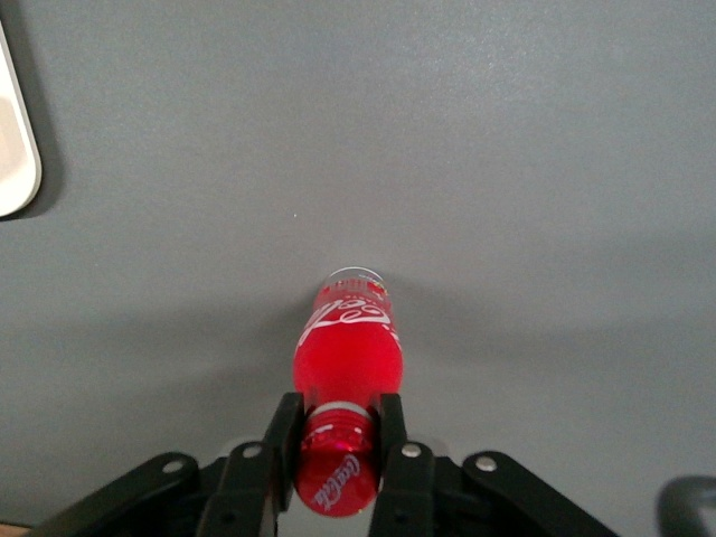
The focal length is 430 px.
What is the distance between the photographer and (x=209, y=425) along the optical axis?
1.047ft

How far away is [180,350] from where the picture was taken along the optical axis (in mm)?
306

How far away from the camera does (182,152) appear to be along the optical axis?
277 millimetres

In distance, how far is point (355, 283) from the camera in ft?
0.828

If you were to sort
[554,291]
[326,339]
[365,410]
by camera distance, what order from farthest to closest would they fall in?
[554,291], [326,339], [365,410]

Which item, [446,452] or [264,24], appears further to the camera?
[446,452]

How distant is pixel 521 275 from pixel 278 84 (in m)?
0.208

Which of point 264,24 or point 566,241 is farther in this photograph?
point 566,241

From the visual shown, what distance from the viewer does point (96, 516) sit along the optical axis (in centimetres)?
8.5

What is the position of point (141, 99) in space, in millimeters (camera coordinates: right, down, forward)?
(-140, -107, 269)

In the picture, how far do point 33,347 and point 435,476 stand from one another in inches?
12.60

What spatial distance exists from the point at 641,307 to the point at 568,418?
100 millimetres

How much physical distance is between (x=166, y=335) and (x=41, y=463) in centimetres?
14.3

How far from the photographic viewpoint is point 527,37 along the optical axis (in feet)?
0.886

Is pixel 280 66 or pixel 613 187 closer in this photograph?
pixel 280 66

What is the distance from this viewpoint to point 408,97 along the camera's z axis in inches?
10.84

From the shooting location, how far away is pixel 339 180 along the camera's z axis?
28.5 centimetres

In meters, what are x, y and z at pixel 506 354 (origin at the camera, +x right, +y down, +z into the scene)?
(0.105, 0.062, 0.316)

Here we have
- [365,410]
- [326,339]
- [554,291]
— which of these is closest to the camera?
[365,410]

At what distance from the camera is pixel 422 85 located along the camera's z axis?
0.274m

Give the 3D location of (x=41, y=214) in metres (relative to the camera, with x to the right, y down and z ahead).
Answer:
(-0.212, -0.036, 0.282)

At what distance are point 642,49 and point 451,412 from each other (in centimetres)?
27.8

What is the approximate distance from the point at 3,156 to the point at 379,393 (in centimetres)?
28.2
